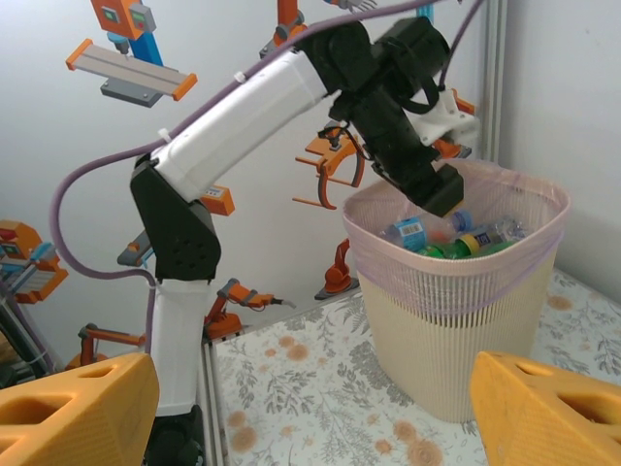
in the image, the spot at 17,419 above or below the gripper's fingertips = Below
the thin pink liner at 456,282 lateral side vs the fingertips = Right
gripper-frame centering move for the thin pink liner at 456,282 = Right: 6.0 inches, down: 6.0 inches
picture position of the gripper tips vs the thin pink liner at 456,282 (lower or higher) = Lower
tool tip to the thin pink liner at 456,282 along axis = 10.6 inches
